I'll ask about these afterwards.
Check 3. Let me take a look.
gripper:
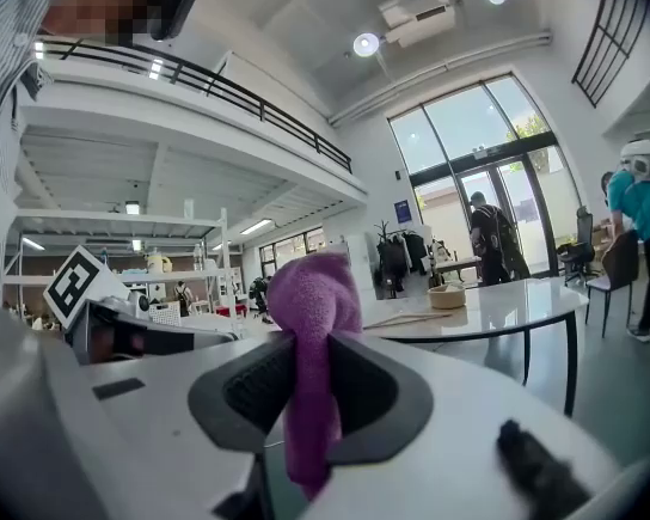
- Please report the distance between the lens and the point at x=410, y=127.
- Roughly 3.49 m from the viewpoint.
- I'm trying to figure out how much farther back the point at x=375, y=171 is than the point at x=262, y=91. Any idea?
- Around 1.49 m, I think.
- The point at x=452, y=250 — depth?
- Around 3.32 m.
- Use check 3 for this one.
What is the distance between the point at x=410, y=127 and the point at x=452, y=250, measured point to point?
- They're about 3.04 m apart.
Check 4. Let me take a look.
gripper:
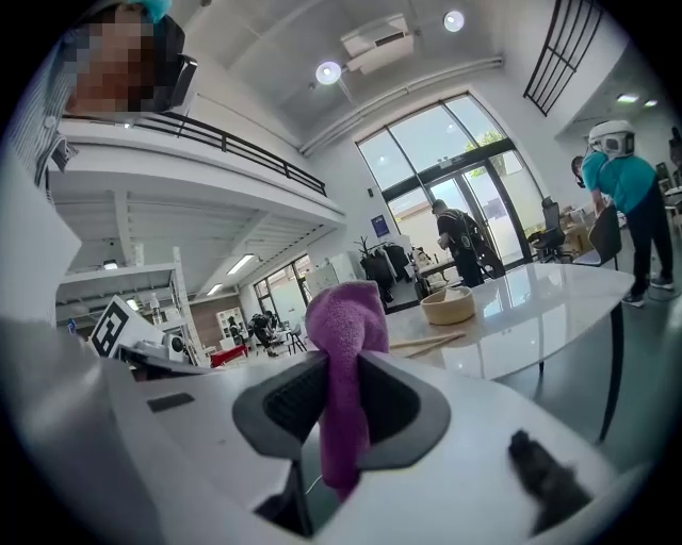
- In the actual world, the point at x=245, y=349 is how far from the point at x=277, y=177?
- Close to 3.45 m.
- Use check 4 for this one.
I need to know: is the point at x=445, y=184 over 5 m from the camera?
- Nope.
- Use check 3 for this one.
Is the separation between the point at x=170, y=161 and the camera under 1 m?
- Nope.
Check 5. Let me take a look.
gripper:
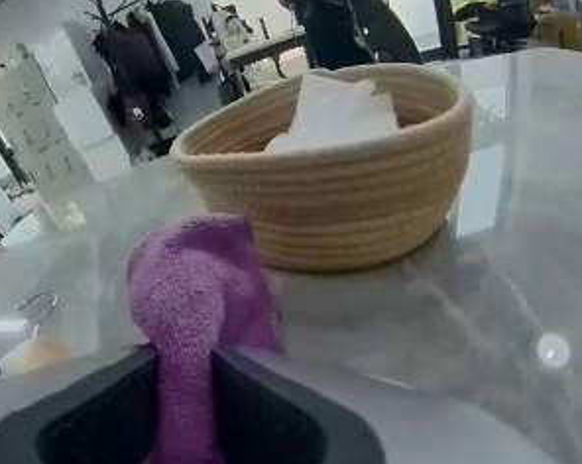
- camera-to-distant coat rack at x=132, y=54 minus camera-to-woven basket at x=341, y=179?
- 1.58 m more distance.
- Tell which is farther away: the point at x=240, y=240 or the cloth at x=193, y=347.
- The point at x=240, y=240, I'd say.
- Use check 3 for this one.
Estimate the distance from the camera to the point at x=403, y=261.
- Approximately 3.09 m.
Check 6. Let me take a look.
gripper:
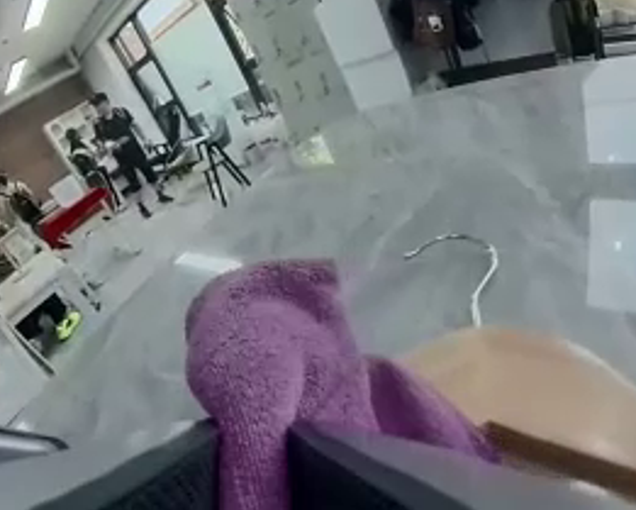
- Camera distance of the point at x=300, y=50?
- Maybe 2.79 m.
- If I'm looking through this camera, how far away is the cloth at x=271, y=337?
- 0.10 m.
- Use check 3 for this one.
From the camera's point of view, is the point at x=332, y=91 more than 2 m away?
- Yep.
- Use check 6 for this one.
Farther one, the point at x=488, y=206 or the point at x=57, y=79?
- It would be the point at x=57, y=79.
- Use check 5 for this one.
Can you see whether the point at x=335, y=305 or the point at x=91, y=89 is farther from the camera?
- The farther one is the point at x=91, y=89.
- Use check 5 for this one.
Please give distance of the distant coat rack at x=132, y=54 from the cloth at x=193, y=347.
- Estimated: 2.38 m.
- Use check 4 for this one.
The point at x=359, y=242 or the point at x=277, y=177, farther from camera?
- The point at x=359, y=242 is farther.
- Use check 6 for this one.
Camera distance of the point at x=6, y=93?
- Looks like 3.68 m.
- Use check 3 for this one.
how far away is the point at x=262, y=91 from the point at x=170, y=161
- Somewhere around 2.15 m.
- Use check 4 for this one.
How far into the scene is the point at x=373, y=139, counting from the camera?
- 3.56 m from the camera.
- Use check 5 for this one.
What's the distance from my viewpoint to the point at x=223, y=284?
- Looks like 0.11 m.
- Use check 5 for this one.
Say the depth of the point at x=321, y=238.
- The camera is 0.18 m from the point at x=321, y=238.
